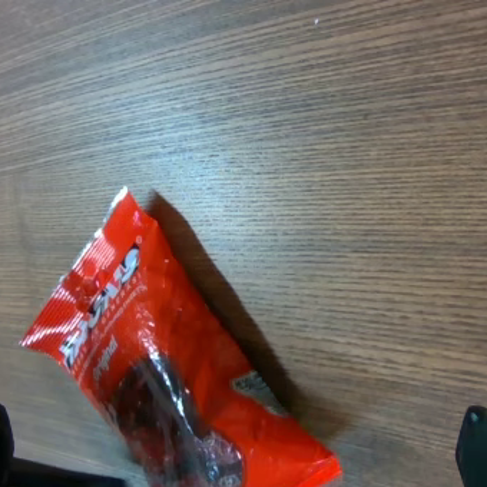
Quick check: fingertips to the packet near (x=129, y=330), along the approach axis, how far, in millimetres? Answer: approx. 110 millimetres
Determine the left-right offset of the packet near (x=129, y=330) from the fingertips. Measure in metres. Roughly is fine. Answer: left: 0.05 metres
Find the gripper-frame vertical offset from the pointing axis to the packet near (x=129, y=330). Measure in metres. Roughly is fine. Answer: down: 0.05 metres
